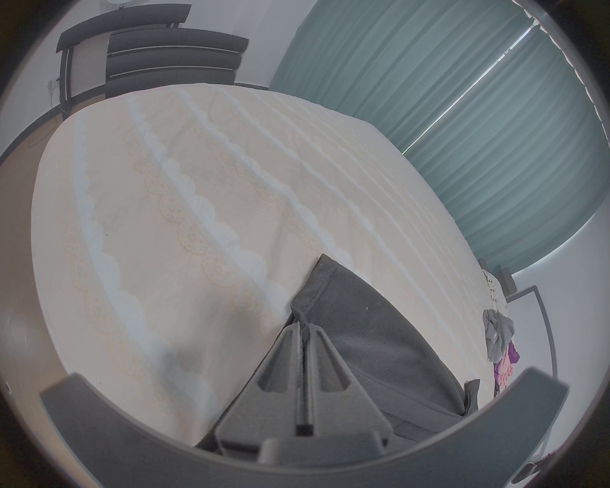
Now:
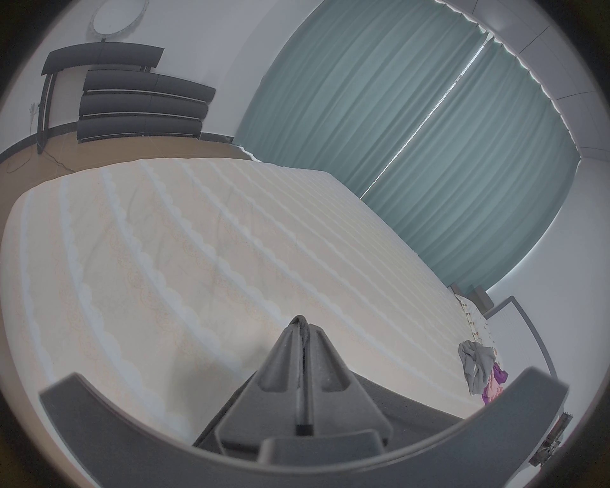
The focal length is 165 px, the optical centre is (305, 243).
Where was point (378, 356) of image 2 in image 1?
[429, 280]
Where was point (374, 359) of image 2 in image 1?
[427, 280]
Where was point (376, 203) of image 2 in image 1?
[417, 161]
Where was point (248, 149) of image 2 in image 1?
hidden
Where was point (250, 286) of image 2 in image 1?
[332, 186]
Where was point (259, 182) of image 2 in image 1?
[317, 116]
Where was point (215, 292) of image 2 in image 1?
[305, 182]
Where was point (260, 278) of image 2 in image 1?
[338, 183]
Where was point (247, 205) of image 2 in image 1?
[314, 130]
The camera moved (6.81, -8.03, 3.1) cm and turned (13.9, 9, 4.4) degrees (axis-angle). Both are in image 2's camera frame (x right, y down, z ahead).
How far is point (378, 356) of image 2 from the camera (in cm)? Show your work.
In image 1: (429, 280)
Lens distortion: too large to triangulate
Estimated depth ≈ 23.5 cm
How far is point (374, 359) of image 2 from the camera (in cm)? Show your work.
In image 1: (427, 280)
Lens distortion: too large to triangulate
Estimated depth ≈ 22.5 cm
